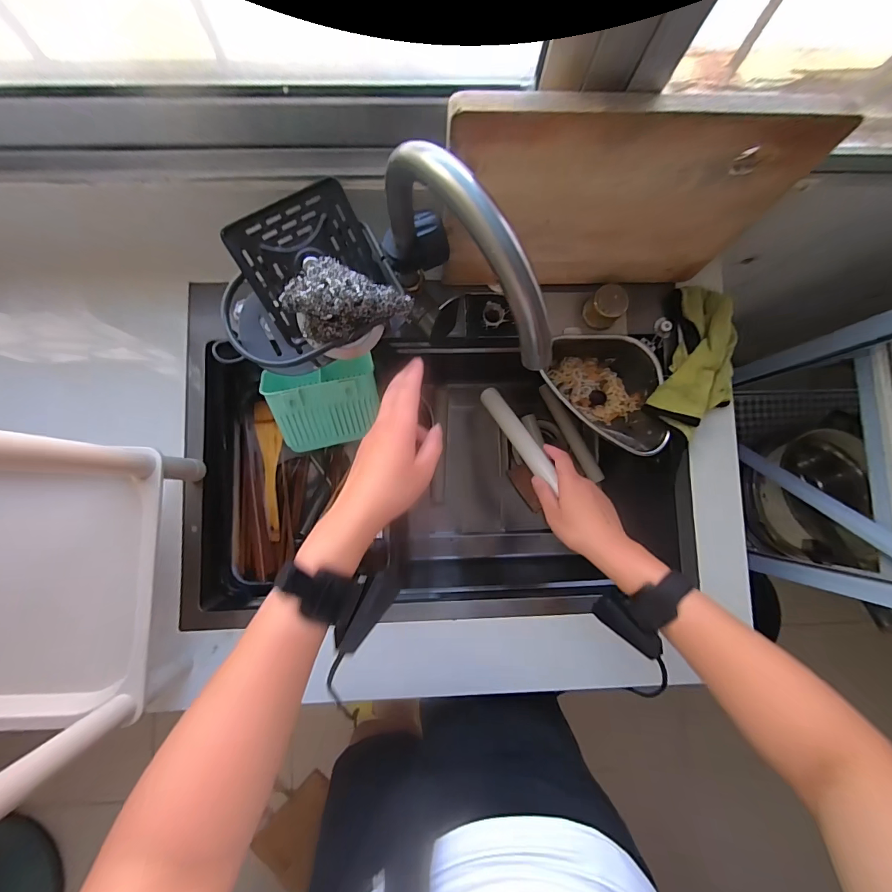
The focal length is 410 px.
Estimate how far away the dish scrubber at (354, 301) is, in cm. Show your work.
Edges: (302, 264), (409, 315)
Real span: about 11.3 cm
Span in pixels = sqrt((409 - 302)^2 + (315 - 264)^2) = 119 px
Depth = focal length * real span / span in pixels = 410 * 11.3 / 119 = 38.9 cm
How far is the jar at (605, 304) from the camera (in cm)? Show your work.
Edges: (585, 325), (624, 289)
Real span: about 7.2 cm
Span in pixels = sqrt((624 - 585)^2 + (325 - 289)^2) = 53 px
Depth = focal length * real span / span in pixels = 410 * 7.2 / 53 = 55.7 cm
